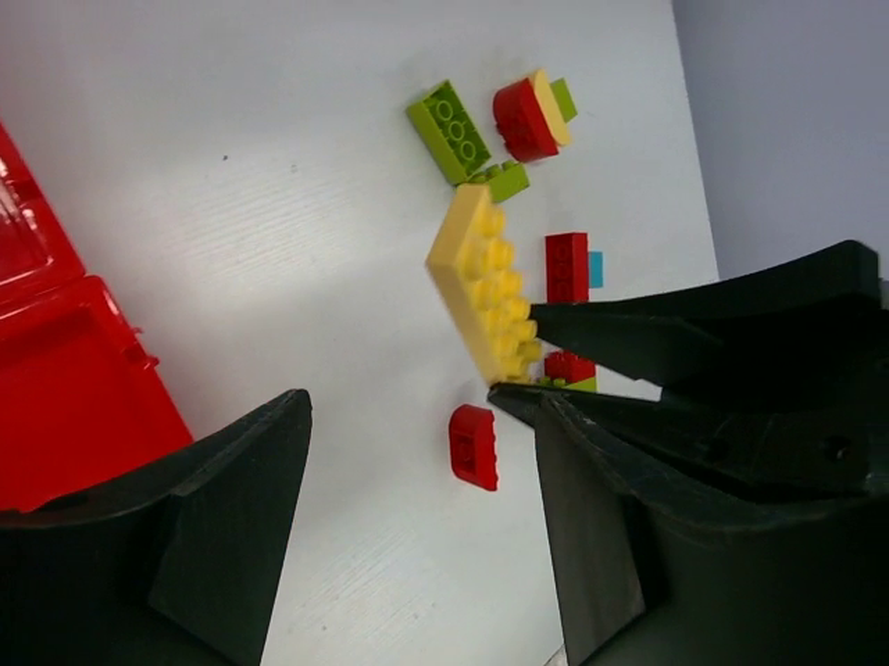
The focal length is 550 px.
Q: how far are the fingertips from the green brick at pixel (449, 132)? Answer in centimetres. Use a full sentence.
The distance separating the green brick at pixel (449, 132) from the fingertips is 28.0 centimetres.
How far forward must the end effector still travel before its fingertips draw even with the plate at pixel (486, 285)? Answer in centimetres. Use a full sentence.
Depth-wise, along the approach, the plate lies in front of the fingers by 3.7 centimetres.
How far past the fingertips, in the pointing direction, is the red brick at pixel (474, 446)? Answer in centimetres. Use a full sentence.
To be level with the red brick at pixel (474, 446), the gripper must still advance 11.2 centimetres.
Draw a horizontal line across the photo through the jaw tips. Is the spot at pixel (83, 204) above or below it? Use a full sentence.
In the photo, the spot at pixel (83, 204) is above the jaw tips.
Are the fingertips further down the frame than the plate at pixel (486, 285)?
Yes.
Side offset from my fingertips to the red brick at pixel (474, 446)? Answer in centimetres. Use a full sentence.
Seen from the wrist camera, the red brick at pixel (474, 446) is offset from the fingertips by 3.1 centimetres to the right.
